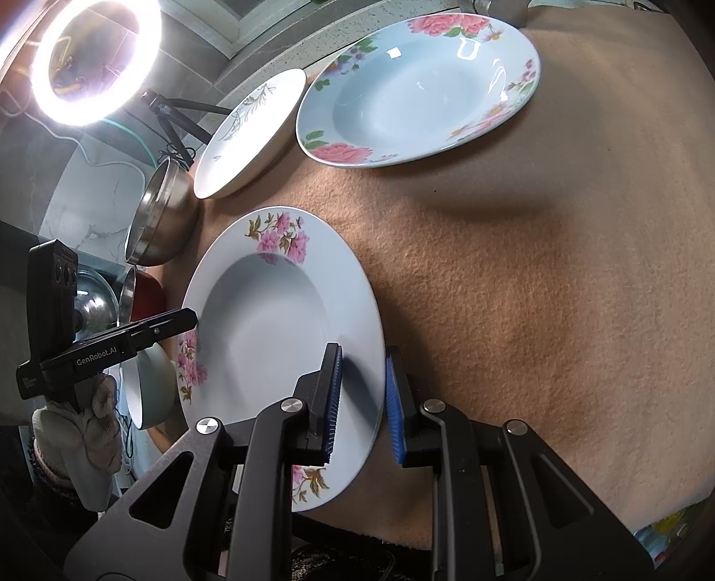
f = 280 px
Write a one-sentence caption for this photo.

A black gripper holds the edge of a white plate with pink flowers above a brown surface, with other dishes and bowls nearby.

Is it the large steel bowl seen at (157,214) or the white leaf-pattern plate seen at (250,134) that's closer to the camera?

The large steel bowl.

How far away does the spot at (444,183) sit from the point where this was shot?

It's about 14.3 cm away.

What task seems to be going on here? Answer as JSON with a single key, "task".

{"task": "picking up or moving a floral plate with a gripper"}

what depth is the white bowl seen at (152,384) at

19.8 cm, roughly.

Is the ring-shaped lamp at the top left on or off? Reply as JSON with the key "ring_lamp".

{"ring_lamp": "on"}

